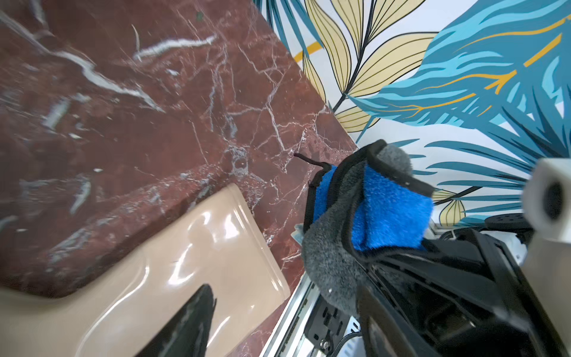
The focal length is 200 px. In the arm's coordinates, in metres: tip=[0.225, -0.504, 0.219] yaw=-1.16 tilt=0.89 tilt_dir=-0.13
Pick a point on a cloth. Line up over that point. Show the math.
Cloth: pixel (387, 216)
Going straight down, the gripper lands at: (202, 256)
Offset right in the image ≈ 0.068 m
Offset up in the image ≈ 0.034 m
Image right, in the arm's axes = (cos(yaw), sin(yaw)) = (cos(-1.16), sin(-1.16)) = (0.399, -0.917)
Image up, in the arm's axes = (-sin(yaw), cos(yaw)) = (0.917, 0.399)
Move = offset right × image right + offset up × image up = 0.068 × (0.399, -0.917) + 0.034 × (0.917, 0.399) = (0.058, -0.049) m
Target = tip + move = (0.225, -0.504) + (0.058, -0.049) = (0.283, -0.553) m
Distance to move = √(0.058² + (-0.049)²) = 0.076 m
Lined up to begin with (within 0.02 m)? 0.076 ≥ 0.02, so no
